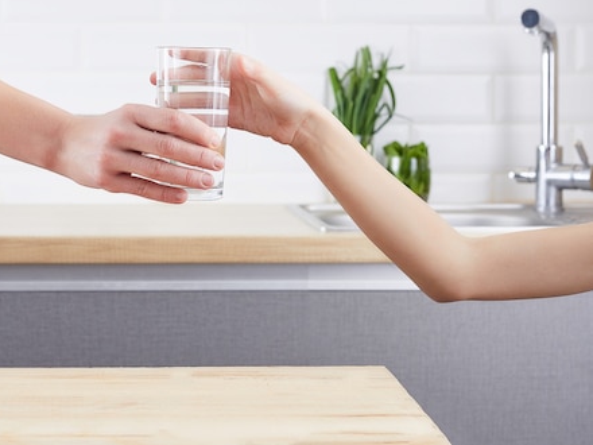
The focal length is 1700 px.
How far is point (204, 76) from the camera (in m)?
1.401
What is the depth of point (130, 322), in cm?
226.5
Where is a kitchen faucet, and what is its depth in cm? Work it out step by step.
Location: (547, 147)
Opposite edges: (534, 10), (558, 212)
Apparent size = sqrt((558 - 534)**2 + (212 - 10)**2) = 203 px
True size ~ 32.2 cm
Depth = focal length * true size / apparent size = 1700 * 32.2 / 203 = 269.7 cm
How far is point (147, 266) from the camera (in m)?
2.270
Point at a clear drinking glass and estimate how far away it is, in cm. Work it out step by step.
Location: (197, 95)
Opposite edges: (188, 47), (217, 198)
Apparent size = sqrt((217 - 188)**2 + (198 - 47)**2) = 154 px
True size ~ 12.8 cm
Depth = focal length * true size / apparent size = 1700 * 12.8 / 154 = 141.3 cm
